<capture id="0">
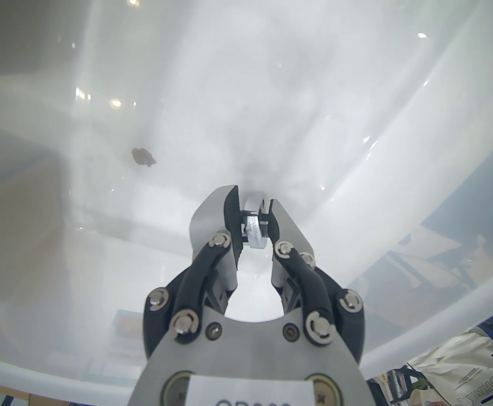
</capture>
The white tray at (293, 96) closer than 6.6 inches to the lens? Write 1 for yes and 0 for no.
1

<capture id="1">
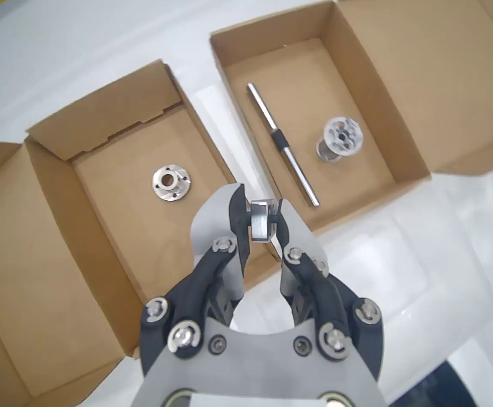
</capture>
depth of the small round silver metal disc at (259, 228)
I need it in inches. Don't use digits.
Five inches

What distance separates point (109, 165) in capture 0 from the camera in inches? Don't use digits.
Five inches

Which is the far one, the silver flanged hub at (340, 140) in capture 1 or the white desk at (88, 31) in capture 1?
The white desk

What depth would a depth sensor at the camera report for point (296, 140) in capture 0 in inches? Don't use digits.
Five inches

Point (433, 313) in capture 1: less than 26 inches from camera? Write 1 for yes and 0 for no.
1

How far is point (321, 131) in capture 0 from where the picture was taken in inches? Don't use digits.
Four inches

